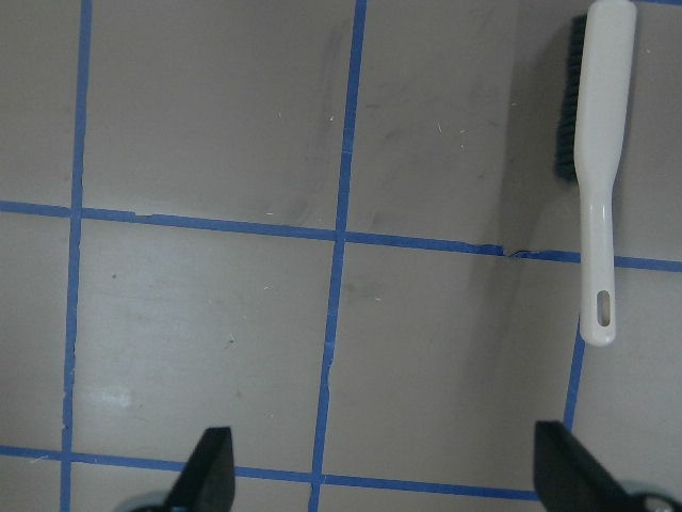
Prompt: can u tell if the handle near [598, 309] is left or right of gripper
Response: right

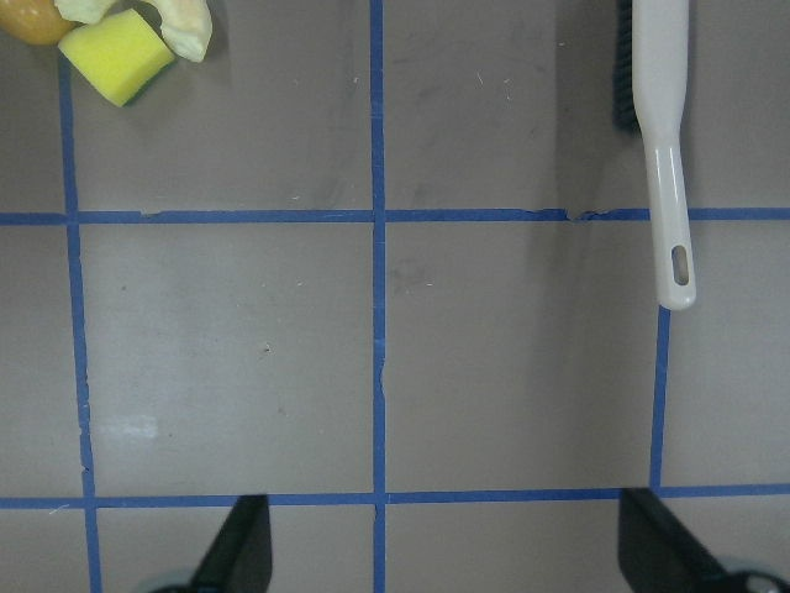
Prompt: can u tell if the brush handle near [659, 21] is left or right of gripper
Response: right

